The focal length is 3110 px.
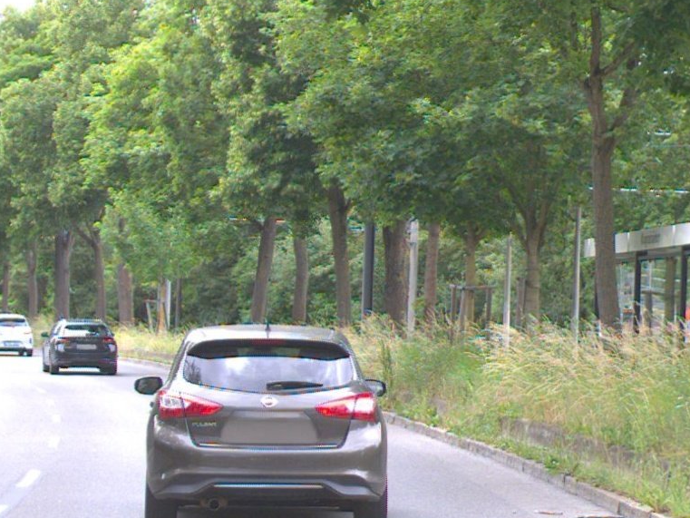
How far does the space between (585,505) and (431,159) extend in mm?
19721

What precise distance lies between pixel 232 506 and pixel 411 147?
24097mm

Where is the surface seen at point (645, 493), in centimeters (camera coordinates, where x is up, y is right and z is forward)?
(-197, 253, 2612)

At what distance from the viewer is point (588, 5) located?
108 feet

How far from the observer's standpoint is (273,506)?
73.0 ft

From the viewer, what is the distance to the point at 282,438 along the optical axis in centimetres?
2161

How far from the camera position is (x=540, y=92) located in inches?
1717

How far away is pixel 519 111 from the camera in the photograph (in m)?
44.3

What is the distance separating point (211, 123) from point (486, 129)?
3175cm

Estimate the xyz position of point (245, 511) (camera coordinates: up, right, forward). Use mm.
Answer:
(-1751, -699, 21684)

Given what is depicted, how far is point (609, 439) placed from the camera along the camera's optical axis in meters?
31.4

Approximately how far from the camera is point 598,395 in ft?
115

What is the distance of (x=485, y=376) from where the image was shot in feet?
142

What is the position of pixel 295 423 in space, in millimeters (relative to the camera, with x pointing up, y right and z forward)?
(-1129, -346, 21493)

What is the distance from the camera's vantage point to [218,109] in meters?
75.7
